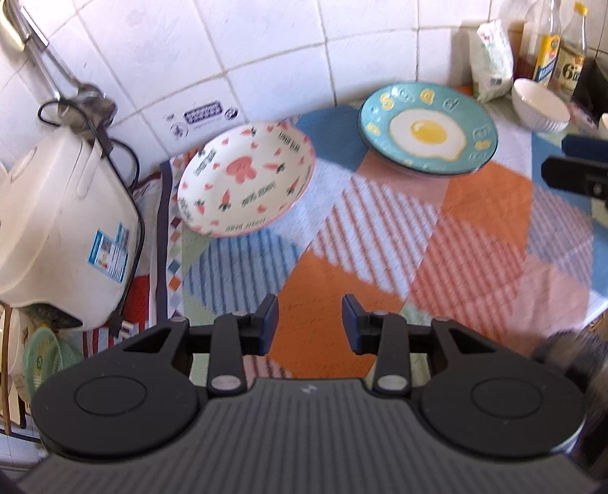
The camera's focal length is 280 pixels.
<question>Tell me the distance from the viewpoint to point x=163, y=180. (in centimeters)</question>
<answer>43.9 centimeters.</answer>
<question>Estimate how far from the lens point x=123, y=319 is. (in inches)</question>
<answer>12.5 inches.</answer>
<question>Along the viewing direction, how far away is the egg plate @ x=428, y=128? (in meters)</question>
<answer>0.366 meters.</answer>
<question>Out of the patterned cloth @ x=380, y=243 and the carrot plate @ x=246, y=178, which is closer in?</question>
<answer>The patterned cloth.</answer>
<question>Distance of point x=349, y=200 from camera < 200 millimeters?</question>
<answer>No.</answer>
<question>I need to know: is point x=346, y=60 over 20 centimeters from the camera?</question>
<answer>Yes.</answer>
